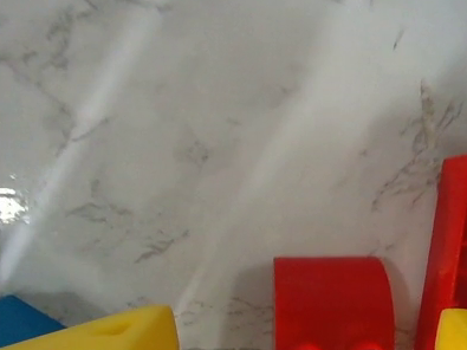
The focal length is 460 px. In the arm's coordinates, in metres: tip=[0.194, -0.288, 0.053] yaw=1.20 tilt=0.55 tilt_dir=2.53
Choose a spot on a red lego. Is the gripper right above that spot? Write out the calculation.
Red lego: at (333, 303)
Spot straight below the gripper: (293, 302)
Error right in the image ≈ 0.010 m
Error up in the image ≈ 0.000 m
Image right, in the arm's axes = (cos(yaw), sin(yaw)) = (cos(1.20), sin(1.20)) = (0.362, 0.932)
Image up, in the arm's axes = (-sin(yaw), cos(yaw)) = (-0.932, 0.362)
Move = error right × image right + error up × image up = 0.010 × (0.362, 0.932) + 0.000 × (-0.932, 0.362) = (0.004, 0.009) m
Goal = tip + move = (0.194, -0.288) + (0.004, 0.009) = (0.198, -0.279) m
Length of the move = √(0.004² + 0.009²) = 0.010 m
Lined up (within 0.02 m)? 0.010 < 0.02, so yes
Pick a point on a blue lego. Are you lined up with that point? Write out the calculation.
Blue lego: at (8, 321)
Spot straight below the gripper: (293, 302)
Error right in the image ≈ -0.073 m
Error up in the image ≈ -0.005 m
Image right, in the arm's axes = (cos(yaw), sin(yaw)) = (cos(1.20), sin(1.20)) = (0.362, 0.932)
Image up, in the arm's axes = (-sin(yaw), cos(yaw)) = (-0.932, 0.362)
Move = error right × image right + error up × image up = -0.073 × (0.362, 0.932) + (-0.005) × (-0.932, 0.362) = (-0.022, -0.070) m
Goal = tip + move = (0.194, -0.288) + (-0.022, -0.070) = (0.172, -0.358) m
Length of the move = √((-0.022)² + (-0.070)²) = 0.073 m
Lined up (within 0.02 m)? 0.073 ≥ 0.02, so no
